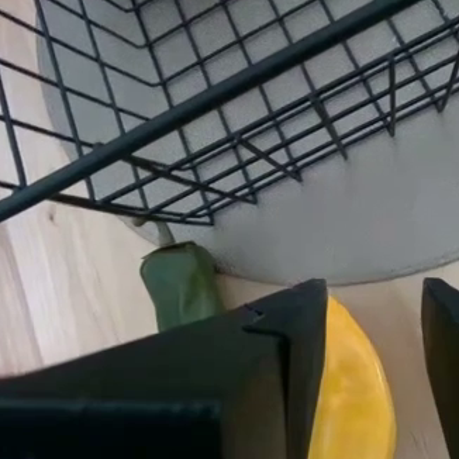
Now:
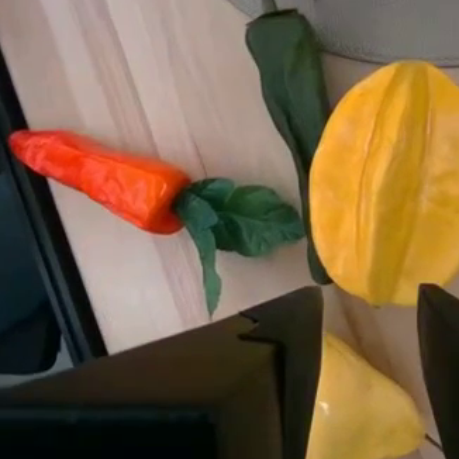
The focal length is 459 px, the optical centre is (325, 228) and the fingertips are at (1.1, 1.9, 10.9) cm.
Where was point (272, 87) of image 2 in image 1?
[166, 317]
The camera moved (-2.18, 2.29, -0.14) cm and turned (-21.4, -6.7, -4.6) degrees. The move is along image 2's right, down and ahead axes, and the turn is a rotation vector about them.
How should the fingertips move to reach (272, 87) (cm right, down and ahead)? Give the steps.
Same point in image 1: (166, 317)
Lens distortion: small
With the camera's turn undone = (166, 317) rotated by (21.4, 6.7, 4.6) degrees = (225, 133)
Parallax in x = 225 - 272 = -47 px
Pixels from centre = 225 - 325 = -100 px
Depth = (focal length * move right - pixels from centre * move ahead) / parallax = (459 * (-2.18) - (-100) * (-0.14)) / (-47) = (-1000.62 - 14) / (-47) = -1014.62 / (-47) = 21.6 cm
Right of the camera = (x - centre x) * depth / focal length = (272 - 325) * 21.6 / 459 = -2.5 cm
Down from the camera = (y - centre y) * depth / focal length = (87 - 228) * 21.6 / 459 = -6.6 cm
From the fingertips = (right, down, depth) - fingertips = (-2.5, -6.6, 21.6) - (1.1, 1.9, 10.9) = (-3.6, -8.5, 10.7) cm
Is that point where the fingertips would close? no
